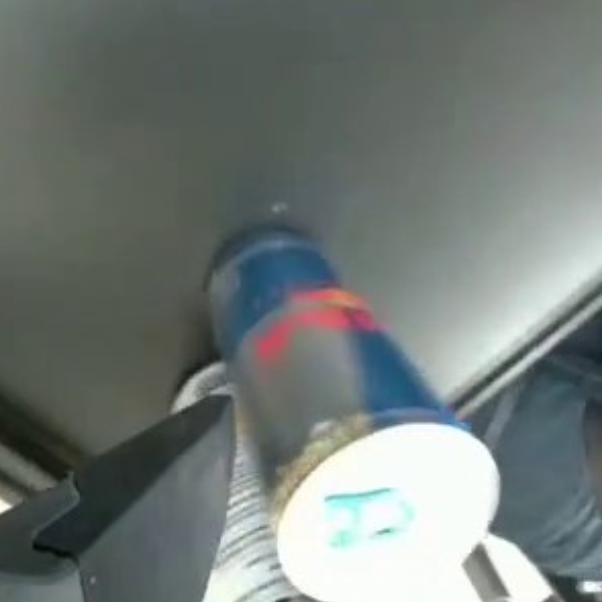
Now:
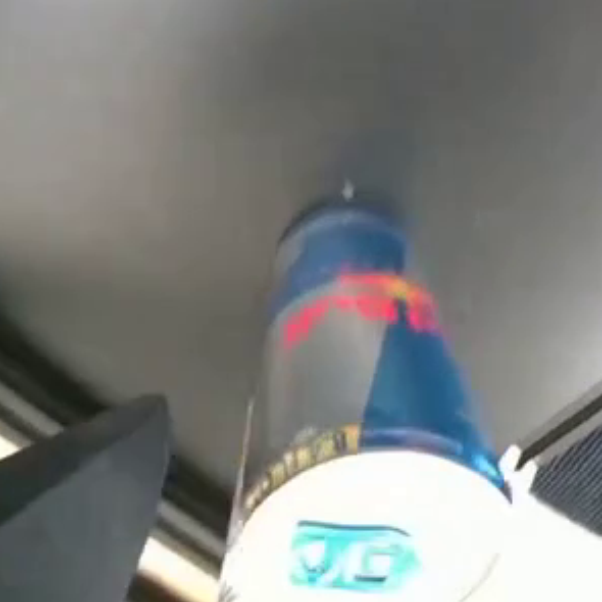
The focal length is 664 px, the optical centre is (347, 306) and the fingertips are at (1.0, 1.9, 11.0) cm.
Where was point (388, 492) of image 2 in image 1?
[390, 464]
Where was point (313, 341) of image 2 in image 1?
[293, 352]
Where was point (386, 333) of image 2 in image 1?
[349, 337]
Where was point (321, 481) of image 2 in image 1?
[344, 461]
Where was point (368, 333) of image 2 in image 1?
[336, 339]
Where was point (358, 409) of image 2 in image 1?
[354, 400]
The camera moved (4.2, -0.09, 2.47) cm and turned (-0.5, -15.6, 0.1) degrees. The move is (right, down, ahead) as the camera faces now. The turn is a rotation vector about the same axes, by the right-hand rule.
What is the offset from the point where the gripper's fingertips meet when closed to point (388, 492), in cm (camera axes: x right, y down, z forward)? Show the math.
Same point in image 1: (390, 464)
Lens distortion: small
Corrected for the turn = (390, 464) rotated by (0.5, 15.6, -0.1) degrees = (580, 466)
Parallax in x = 580 - 388 = 192 px
Pixels from centre = 580 - 347 = 233 px
Depth = (focal length × move right - pixels from centre × move ahead) / parallax = (664 × 4.2 - 233 × 2.47) / 192 = (2788.8 - 575.51) / 192 = 2213.29 / 192 = 11.5 cm
Right of the camera = (x - centre x) × depth / focal length = (388 - 347) × 11.5 / 664 = 0.7 cm
Down from the camera = (y - centre y) × depth / focal length = (492 - 306) × 11.5 / 664 = 3.2 cm
From the fingertips = (right, down, depth) - fingertips = (0.7, 3.2, 11.5) - (1.0, 1.9, 11.0) = (-0.3, 1.3, 0.5) cm
Is that point where the fingertips would close? maybe
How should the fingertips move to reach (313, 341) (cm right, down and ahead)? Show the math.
Same point in image 1: (293, 352)
Lens distortion: small
Corrected for the turn = (293, 352) rotated by (0.5, 15.6, -0.1) degrees = (476, 347)
Parallax in x = 476 - 313 = 163 px
Pixels from centre = 476 - 347 = 129 px
Depth = (focal length × move right - pixels from centre × move ahead) / parallax = (664 × 4.2 - 129 × 2.47) / 163 = (2788.8 - 318.63) / 163 = 2470.17 / 163 = 15.2 cm
Right of the camera = (x - centre x) × depth / focal length = (313 - 347) × 15.2 / 664 = -0.8 cm
Down from the camera = (y - centre y) × depth / focal length = (341 - 306) × 15.2 / 664 = 0.8 cm
From the fingertips = (right, down, depth) - fingertips = (-0.8, 0.8, 15.2) - (1.0, 1.9, 11.0) = (-1.8, -1.1, 4.2) cm
Is that point where the fingertips would close? no
